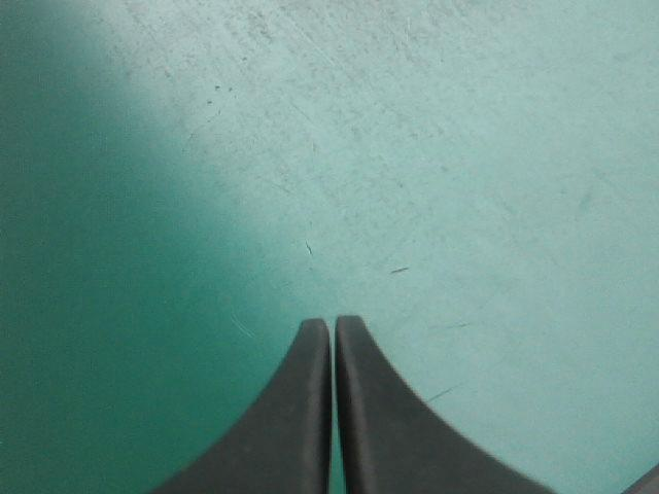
From the lens, pixel (x=47, y=248) is about 32.3 centimetres away.
Pixel (x=316, y=303) appears at a camera distance of 26.6 centimetres.
The vector from pixel (x=297, y=327) to pixel (x=356, y=162) has a length of 10.6 centimetres.
